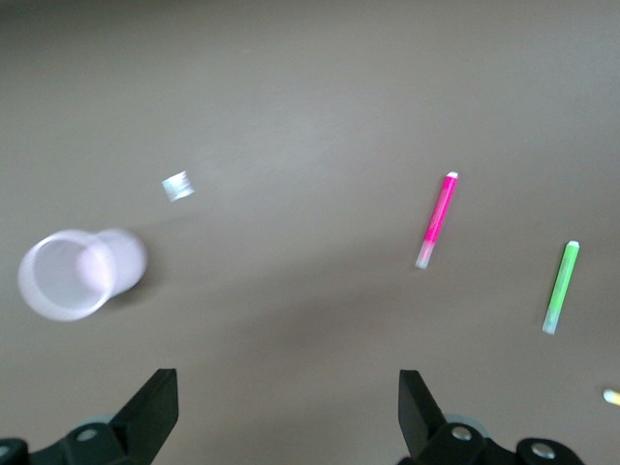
The surface at column 264, row 234 has a depth from the camera of 493 mm.
In the real scene, the surface at column 358, row 142 and the surface at column 264, row 234 are separated by 172 mm, point to point.
The surface at column 303, row 256 and the surface at column 518, row 179 sit about 310 mm from each other.
